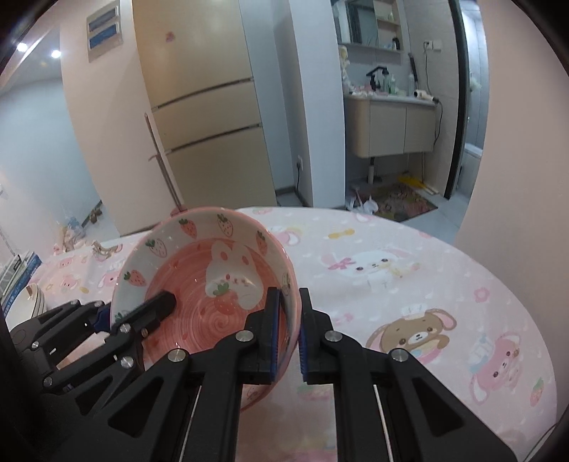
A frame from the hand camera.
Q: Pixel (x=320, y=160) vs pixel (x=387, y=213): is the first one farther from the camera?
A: no
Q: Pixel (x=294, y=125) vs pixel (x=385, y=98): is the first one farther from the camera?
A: yes
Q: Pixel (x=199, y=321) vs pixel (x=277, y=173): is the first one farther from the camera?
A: no
